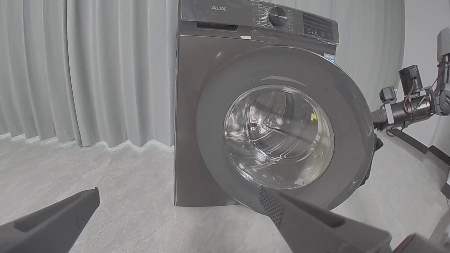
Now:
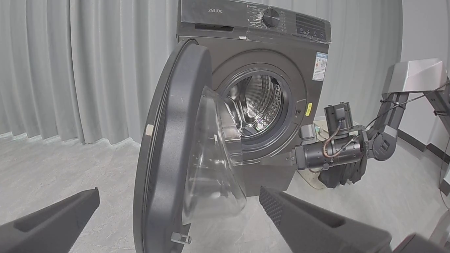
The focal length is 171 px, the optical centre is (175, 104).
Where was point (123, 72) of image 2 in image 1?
[121, 73]
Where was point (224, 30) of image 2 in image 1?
[228, 29]
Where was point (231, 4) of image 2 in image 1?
[235, 1]
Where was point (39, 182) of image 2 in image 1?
[36, 186]
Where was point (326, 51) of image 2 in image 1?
[333, 52]
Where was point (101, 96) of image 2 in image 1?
[99, 97]
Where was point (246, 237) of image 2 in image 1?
[248, 245]
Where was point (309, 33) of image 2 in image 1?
[317, 33]
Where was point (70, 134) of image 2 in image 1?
[67, 136]
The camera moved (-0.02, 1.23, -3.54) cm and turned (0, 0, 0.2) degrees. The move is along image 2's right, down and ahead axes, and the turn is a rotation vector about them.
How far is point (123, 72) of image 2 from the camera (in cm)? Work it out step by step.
In image 1: (121, 73)
Lens distortion: small
With the camera's turn undone = (121, 73) rotated by (0, 0, -0.2) degrees = (121, 73)
Disparity in x = 121 - 123 = -2 px, too small to triangulate
Estimated depth ≈ 109.0 cm
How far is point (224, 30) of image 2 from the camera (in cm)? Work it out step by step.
In image 1: (228, 29)
Lens distortion: too large to triangulate
Estimated depth ≈ 50.3 cm
